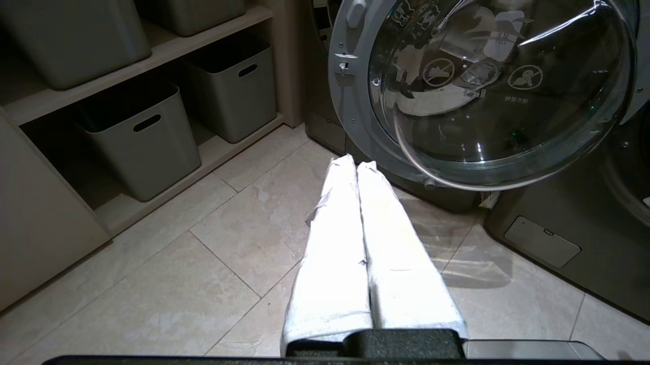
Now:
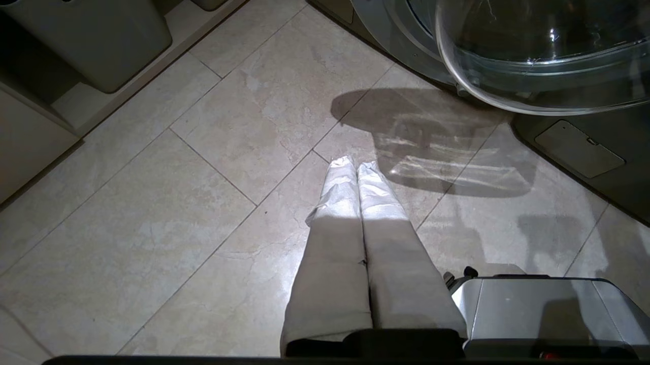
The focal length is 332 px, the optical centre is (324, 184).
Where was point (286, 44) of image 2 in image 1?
[292, 167]
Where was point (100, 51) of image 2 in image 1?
[147, 168]
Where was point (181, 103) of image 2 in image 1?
[202, 211]
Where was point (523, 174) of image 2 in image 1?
[501, 267]
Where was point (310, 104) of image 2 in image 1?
[311, 211]
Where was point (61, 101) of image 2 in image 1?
[103, 207]
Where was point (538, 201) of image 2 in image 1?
[520, 291]
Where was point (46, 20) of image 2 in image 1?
[117, 143]
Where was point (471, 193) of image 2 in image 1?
[457, 285]
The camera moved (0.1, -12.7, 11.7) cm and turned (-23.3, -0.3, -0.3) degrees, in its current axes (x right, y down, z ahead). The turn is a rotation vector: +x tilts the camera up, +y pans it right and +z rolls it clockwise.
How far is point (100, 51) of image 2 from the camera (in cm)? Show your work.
In image 1: (147, 168)
Lens distortion: small
With the camera's turn undone = (147, 168) rotated by (23.3, 0.3, 0.3) degrees = (130, 21)
Disparity in x = 130 - 100 = 30 px
Pixels from centre = 130 - 324 = -194 px
Depth = (focal length * move right - pixels from centre * move ahead) / disparity = (332 * 0.1 - (-194) * 11.7) / 30 = (33.2 - (-2269.8)) / 30 = 2303 / 30 = 76.8 cm
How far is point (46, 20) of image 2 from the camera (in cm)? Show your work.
In image 1: (117, 143)
Lens distortion: small
With the camera's turn undone = (117, 143) rotated by (23.3, 0.3, 0.3) degrees = (89, -11)
Disparity in x = 89 - 46 = 43 px
Pixels from centre = 89 - 324 = -235 px
Depth = (focal length * move right - pixels from centre * move ahead) / disparity = (332 * 0.1 - (-235) * 11.7) / 43 = (33.2 - (-2749.5)) / 43 = 2782.7 / 43 = 64.7 cm
